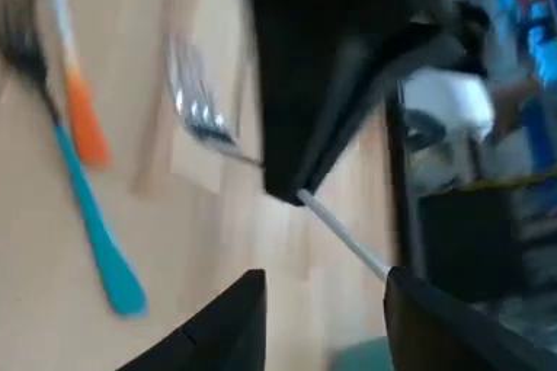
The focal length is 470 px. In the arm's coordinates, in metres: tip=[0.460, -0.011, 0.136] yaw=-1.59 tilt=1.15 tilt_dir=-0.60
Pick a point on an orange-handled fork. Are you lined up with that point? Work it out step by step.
Orange-handled fork: pixel (90, 143)
Going straight down, the gripper lands at: (33, 362)
Gap right in the picture ≈ -0.002 m
Gap up in the picture ≈ 0.106 m
Picture right, in the arm's axes = (cos(yaw), sin(yaw)) = (cos(-1.59), sin(-1.59)) = (-0.019, -1.000)
Picture up, in the arm's axes = (-sin(yaw), cos(yaw)) = (1.000, -0.019)
Move = gap right × picture right + gap up × picture up = -0.002 × (-0.019, -1.000) + 0.106 × (1.000, -0.019) = (0.106, 0.000) m
New position = tip + move = (0.460, -0.011) + (0.106, 0.000) = (0.566, -0.011) m
Distance to move = √(0.106² + 0.000²) = 0.106 m
Lined up (within 0.02 m)? 0.106 ≥ 0.02, so no
